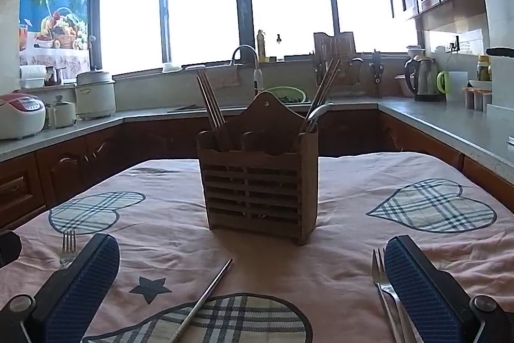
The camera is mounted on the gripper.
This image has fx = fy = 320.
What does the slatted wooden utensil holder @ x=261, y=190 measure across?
Roughly 15.8 cm
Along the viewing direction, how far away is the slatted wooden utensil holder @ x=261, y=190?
Roughly 39.7 cm
